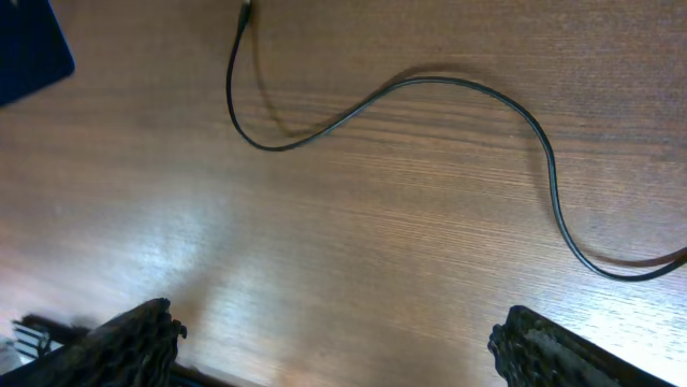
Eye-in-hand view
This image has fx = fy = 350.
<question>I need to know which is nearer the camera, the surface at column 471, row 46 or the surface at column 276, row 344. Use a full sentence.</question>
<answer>Depth-wise, of the surface at column 471, row 46 and the surface at column 276, row 344, the nearer is the surface at column 471, row 46.</answer>
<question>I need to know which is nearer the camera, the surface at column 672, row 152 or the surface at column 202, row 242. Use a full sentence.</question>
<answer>Depth-wise, of the surface at column 672, row 152 and the surface at column 202, row 242, the nearer is the surface at column 672, row 152.</answer>
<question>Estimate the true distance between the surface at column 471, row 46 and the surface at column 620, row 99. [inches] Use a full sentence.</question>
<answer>Going straight from the surface at column 471, row 46 to the surface at column 620, row 99 covers 4.4 in.</answer>
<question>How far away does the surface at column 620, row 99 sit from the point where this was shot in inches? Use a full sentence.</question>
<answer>From where the picture was taken, the surface at column 620, row 99 is about 9.6 in away.</answer>
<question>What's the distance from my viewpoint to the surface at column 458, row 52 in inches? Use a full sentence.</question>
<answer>The surface at column 458, row 52 appears at a camera distance of 10.9 in.</answer>
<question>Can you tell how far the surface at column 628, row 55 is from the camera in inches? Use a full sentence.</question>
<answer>The camera depth at the surface at column 628, row 55 is 9.4 in.</answer>
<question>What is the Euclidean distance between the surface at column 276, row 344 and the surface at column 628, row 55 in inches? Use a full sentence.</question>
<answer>The actual distance between the surface at column 276, row 344 and the surface at column 628, row 55 is close to 16.1 in.</answer>
